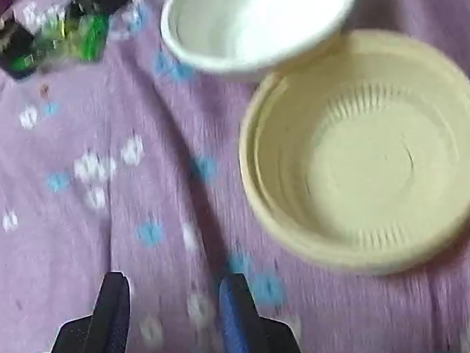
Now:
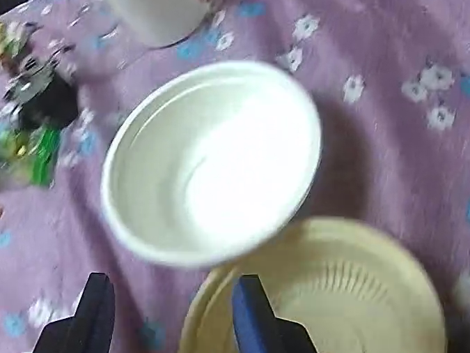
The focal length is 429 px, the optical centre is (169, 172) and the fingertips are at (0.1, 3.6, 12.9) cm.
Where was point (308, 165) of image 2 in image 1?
out of view
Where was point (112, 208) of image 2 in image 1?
[171, 39]
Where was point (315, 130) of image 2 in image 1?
out of view
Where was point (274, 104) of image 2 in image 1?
out of view
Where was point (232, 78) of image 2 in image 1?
out of view
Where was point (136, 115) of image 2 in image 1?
out of view
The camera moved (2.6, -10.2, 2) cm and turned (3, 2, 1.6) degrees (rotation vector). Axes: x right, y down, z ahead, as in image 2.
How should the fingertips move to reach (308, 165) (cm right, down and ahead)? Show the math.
Match in image 1: out of view, so can't triangulate
Depth by eye ≈ 22.9 cm
Right of the camera ≈ 7.7 cm
Down from the camera ≈ -0.4 cm
From the fingertips = (right, down, depth) - fingertips = (7.7, -0.4, 22.9) - (0.1, 3.6, 12.9) = (7.6, -4.0, 10.0) cm
Would the fingertips close on that exact spot? no
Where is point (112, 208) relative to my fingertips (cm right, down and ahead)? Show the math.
Match in image 1: (171, 39)
Lens distortion: small
Without the rotation = (171, 39) rotated by (-3, -2, -1.6) degrees = (153, 63)
Parallax in y = 63 - 208 = -145 px
Pixels from centre = 63 - 172 = -109 px
Depth = (focal length × move down - pixels from centre × move ahead) / parallax = (429 × (-10.2) - (-109) × 2) / (-145) = (-4375.8 - (-218)) / (-145) = -4157.8 / (-145) = 28.7 cm
Right of the camera = (x - centre x) × depth / focal length = (112 - 169) × 28.7 / 429 = -3.8 cm
Down from the camera = (y - centre y) × depth / focal length = (208 - 172) × 28.7 / 429 = 2.4 cm
From the fingertips = (right, down, depth) - fingertips = (-3.8, 2.4, 28.7) - (0.1, 3.6, 12.9) = (-3.9, -1.2, 15.8) cm
Would the fingertips close on that exact spot? no
